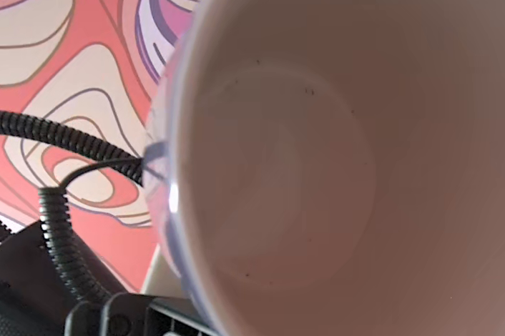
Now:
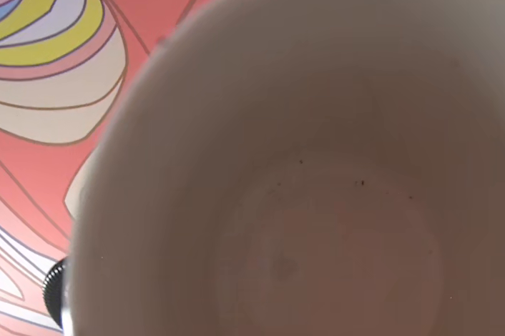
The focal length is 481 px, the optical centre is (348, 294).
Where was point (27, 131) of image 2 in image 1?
out of view
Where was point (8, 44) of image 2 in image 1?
out of view
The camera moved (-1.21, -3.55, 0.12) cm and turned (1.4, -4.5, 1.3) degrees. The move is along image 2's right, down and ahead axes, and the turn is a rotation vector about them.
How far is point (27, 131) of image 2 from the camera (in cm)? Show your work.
Match in image 1: out of view, so can't triangulate
Depth ≈ 68.5 cm
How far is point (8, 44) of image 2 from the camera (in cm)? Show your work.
Match in image 1: out of view, so can't triangulate
Depth ≈ 67.3 cm
